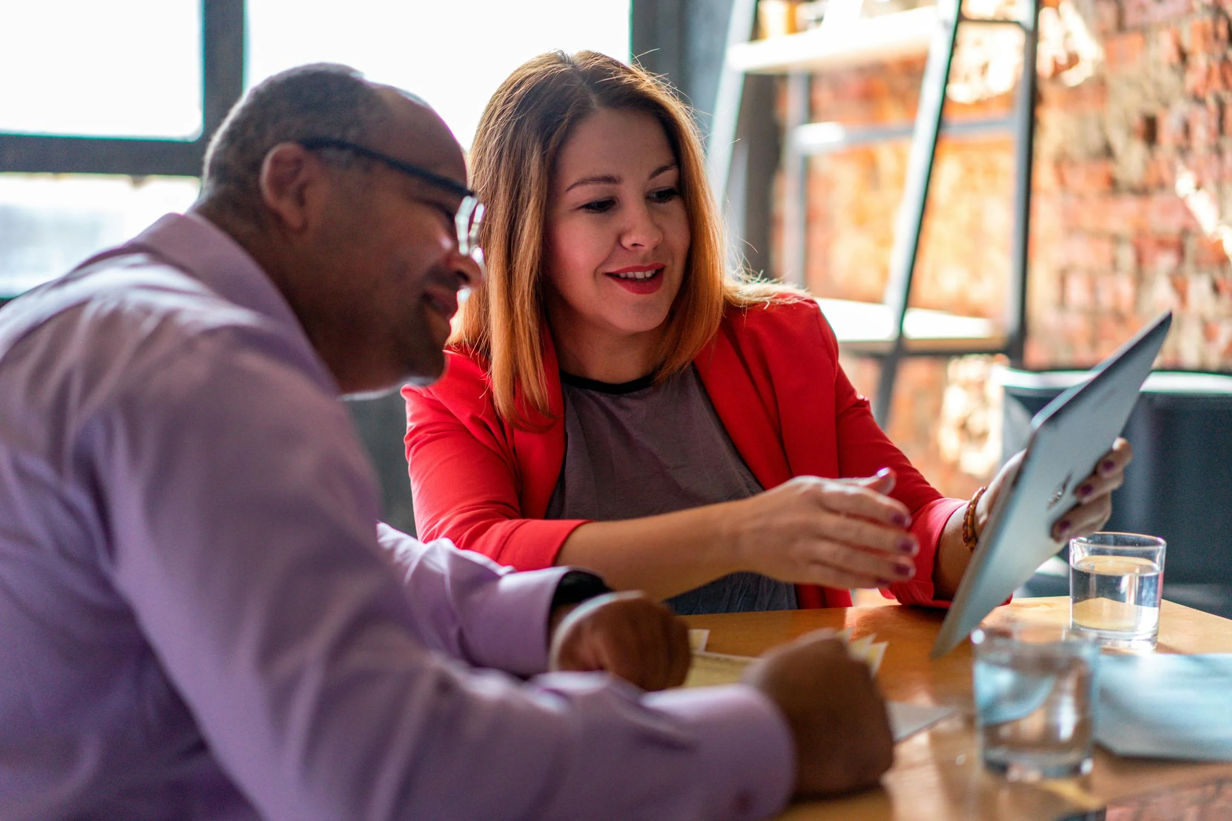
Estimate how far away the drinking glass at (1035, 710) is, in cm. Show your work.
Endpoints: (1035, 625), (1035, 778)
Physical span: about 10.4 cm
Apparent span = 778 - 625 = 153 px
Focal length: about 1140 px
Depth = focal length * physical span / apparent span = 1140 * 10.4 / 153 = 77.5 cm
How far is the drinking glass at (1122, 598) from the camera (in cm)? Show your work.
Endpoints: (1116, 532), (1116, 647)
Physical span: about 11.5 cm
Apparent span = 647 - 532 = 115 px
Depth = focal length * physical span / apparent span = 1140 * 11.5 / 115 = 114.0 cm
